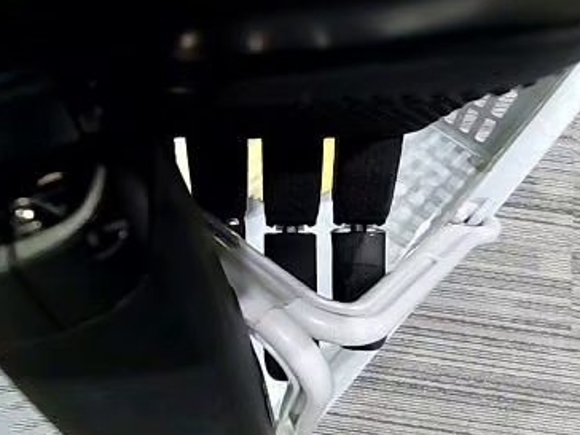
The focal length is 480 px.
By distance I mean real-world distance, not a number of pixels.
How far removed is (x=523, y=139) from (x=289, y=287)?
7.03 inches

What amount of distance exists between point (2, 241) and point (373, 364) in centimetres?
57.9

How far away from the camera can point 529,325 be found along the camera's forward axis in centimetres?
61.3

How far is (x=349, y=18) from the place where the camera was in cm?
5.6

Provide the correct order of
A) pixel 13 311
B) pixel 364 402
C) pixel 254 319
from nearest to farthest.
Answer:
pixel 13 311, pixel 254 319, pixel 364 402

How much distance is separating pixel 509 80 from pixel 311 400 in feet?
0.249

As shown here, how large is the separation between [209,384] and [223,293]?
1.4cm

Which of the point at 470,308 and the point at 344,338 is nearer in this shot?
the point at 344,338

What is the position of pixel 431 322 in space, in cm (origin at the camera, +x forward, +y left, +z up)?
(60.6, -17.8, -13.3)

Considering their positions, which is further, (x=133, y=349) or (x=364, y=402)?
(x=364, y=402)

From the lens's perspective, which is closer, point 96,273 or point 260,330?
point 96,273

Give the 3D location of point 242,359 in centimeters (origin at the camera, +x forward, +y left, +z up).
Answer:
(7.4, 0.8, -2.3)

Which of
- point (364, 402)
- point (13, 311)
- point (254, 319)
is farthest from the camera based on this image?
point (364, 402)

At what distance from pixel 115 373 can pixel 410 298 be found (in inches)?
3.49

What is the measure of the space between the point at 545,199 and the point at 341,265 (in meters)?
0.637

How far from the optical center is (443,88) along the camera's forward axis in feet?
0.214

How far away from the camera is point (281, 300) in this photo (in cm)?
9.9

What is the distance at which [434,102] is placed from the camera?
69mm

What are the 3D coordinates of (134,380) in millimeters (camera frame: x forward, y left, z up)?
(60, 20, -21)

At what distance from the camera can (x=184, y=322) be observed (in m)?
0.060

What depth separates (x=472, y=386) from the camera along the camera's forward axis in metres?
0.582

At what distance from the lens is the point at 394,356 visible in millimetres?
588

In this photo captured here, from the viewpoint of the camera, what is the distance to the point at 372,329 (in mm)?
110
